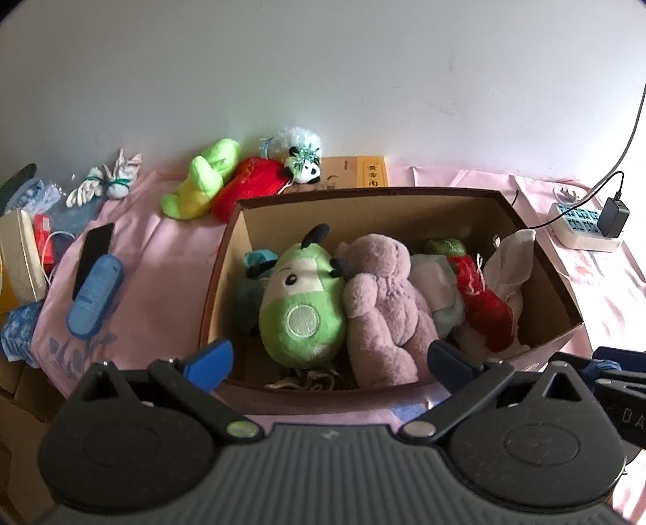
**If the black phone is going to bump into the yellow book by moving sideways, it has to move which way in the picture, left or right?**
Right

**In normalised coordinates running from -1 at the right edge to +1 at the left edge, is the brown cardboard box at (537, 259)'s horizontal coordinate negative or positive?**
Negative

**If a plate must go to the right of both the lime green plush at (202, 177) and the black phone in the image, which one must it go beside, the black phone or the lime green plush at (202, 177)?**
The lime green plush

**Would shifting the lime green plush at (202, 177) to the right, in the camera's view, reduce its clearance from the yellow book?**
Yes

